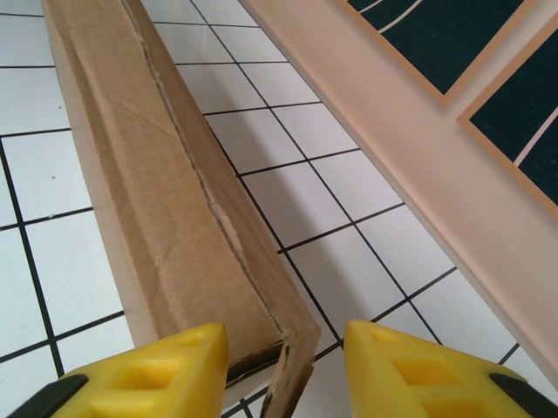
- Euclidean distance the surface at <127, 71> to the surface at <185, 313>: 0.14 m
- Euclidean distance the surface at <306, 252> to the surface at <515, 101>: 0.27 m
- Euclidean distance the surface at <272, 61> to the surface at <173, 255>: 0.48 m
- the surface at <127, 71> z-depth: 0.19 m
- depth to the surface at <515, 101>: 0.36 m
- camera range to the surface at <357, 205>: 0.41 m
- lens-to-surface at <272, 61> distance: 0.54 m
